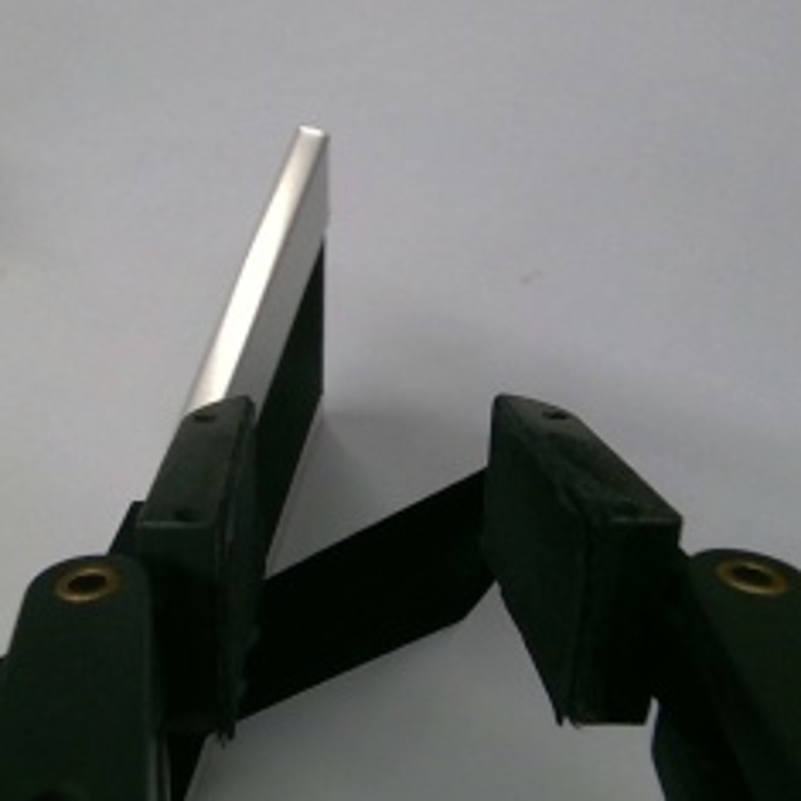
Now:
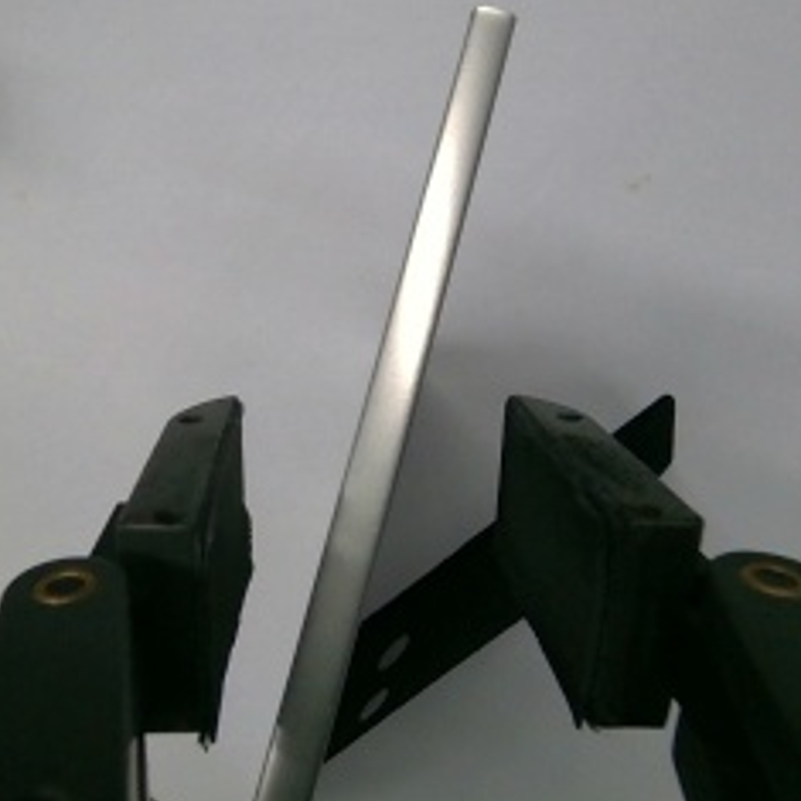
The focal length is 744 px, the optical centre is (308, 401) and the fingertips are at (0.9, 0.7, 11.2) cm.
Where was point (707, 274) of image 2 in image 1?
[589, 355]
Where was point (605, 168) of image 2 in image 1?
[501, 263]
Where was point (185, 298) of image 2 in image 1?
[139, 363]
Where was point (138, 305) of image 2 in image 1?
[96, 368]
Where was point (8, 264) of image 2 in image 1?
out of view
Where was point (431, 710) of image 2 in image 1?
[320, 709]
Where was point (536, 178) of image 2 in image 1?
[443, 269]
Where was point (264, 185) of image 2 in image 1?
[212, 269]
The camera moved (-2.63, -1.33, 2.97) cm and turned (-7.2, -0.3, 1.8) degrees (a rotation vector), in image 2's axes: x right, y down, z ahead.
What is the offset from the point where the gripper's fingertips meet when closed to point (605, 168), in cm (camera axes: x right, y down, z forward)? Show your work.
Match in image 1: (501, 263)
Lens distortion: small
With the camera's turn undone = (501, 263) rotated by (7.2, 0.3, -1.8) degrees = (505, 157)
Disparity in x = 505 - 605 = -100 px
Pixels from centre = 505 - 308 = 197 px
Depth = (focal length · move right - pixels from centre · move ahead) / disparity = (744 · (-2.63) - 197 · 2.97) / (-100) = (-1956.72 - 585.09) / (-100) = -2541.81 / (-100) = 25.4 cm
Right of the camera = (x - centre x) · depth / focal length = (605 - 308) · 25.4 / 744 = 10.1 cm
Down from the camera = (y - centre y) · depth / focal length = (168 - 401) · 25.4 / 744 = -8.0 cm
From the fingertips = (right, down, depth) - fingertips = (10.1, -8.0, 25.4) - (0.9, 0.7, 11.2) = (9.2, -8.7, 14.2) cm
Between the fingers? no
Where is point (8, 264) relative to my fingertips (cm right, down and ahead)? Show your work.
Match in image 1: out of view, so can't triangulate
Depth by eye ≈ 31.2 cm
Right of the camera = (x - centre x) · depth / focal length = (8 - 308) · 31.2 / 744 = -12.6 cm
Down from the camera = (y - centre y) · depth / focal length = (264 - 401) · 31.2 / 744 = -5.7 cm
From the fingertips = (right, down, depth) - fingertips = (-12.6, -5.7, 31.2) - (0.9, 0.7, 11.2) = (-13.5, -6.4, 20.0) cm
Between the fingers? no
